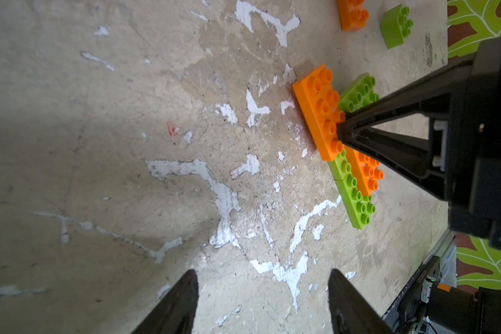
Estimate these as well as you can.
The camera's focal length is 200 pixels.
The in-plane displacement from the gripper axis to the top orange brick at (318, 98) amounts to 1.6 in right and 2.5 in up.
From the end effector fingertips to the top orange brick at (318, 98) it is 4.7 in.
